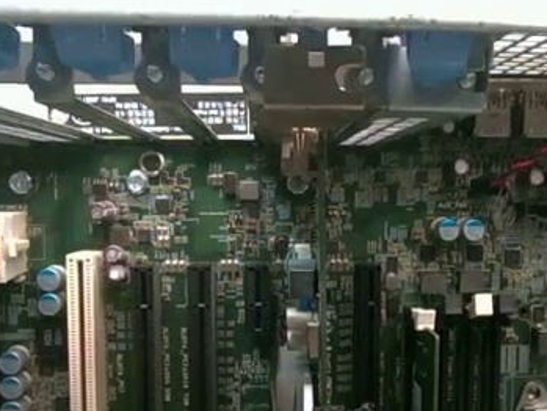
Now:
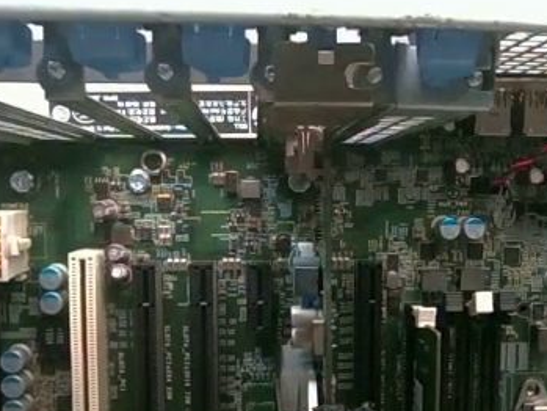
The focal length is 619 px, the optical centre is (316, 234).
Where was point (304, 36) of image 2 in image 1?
[295, 38]
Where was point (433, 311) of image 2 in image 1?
[432, 313]
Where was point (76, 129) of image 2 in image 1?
[72, 131]
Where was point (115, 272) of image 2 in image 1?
[113, 273]
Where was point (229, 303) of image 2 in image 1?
[228, 305]
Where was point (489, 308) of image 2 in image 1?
[489, 310]
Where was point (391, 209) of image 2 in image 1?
[390, 210]
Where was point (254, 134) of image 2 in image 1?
[252, 135]
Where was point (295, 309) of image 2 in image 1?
[291, 312]
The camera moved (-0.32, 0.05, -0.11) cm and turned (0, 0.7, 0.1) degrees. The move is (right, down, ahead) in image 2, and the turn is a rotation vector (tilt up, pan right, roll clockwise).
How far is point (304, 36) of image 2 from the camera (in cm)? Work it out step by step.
Same point in image 1: (295, 38)
Lens distortion: small
With the camera's turn undone = (295, 38) rotated by (0, -0.7, -0.1) degrees = (287, 38)
Parallax in x = 287 - 304 = -17 px
Pixels from centre = 287 - 316 = -29 px
Depth = (focal length * move right - pixels from centre * move ahead) / parallax = (619 * (-0.32) - (-29) * (-0.11)) / (-17) = (-198.08 - 3.19) / (-17) = -201.27 / (-17) = 11.8 cm
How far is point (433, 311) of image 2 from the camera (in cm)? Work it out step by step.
Same point in image 1: (432, 313)
Lens distortion: small
With the camera's turn undone = (432, 313) rotated by (0, -0.7, -0.1) degrees = (424, 313)
Parallax in x = 424 - 433 = -9 px, too small to triangulate
Depth ~ 22.1 cm
